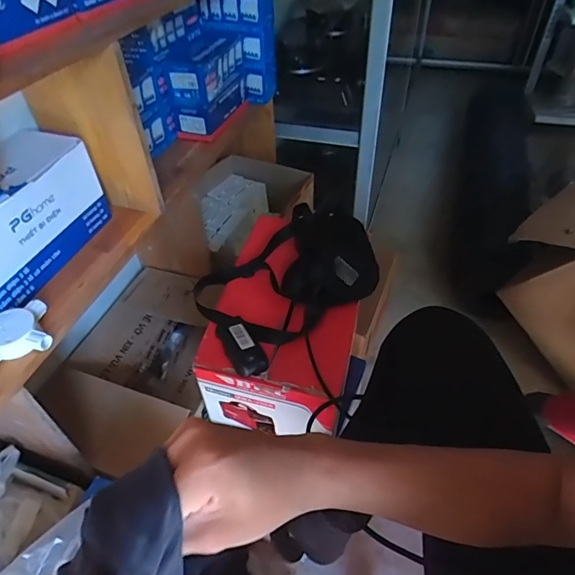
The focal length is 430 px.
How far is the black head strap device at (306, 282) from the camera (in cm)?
74.1
